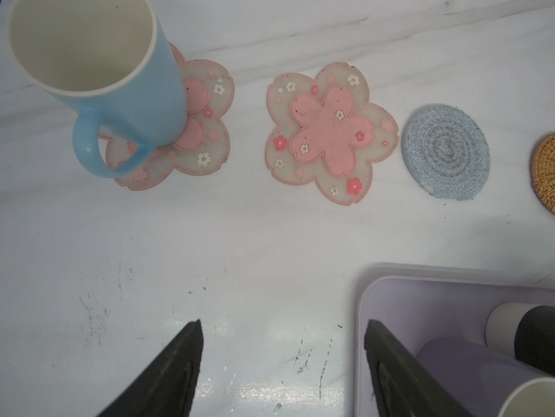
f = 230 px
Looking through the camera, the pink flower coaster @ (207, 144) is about 24.4 cm away.
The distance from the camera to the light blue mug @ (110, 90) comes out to 13.6 cm.
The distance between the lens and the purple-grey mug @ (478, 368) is 17.5 cm.
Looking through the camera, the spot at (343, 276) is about 23.7 cm away.
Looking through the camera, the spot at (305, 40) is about 26.9 cm away.
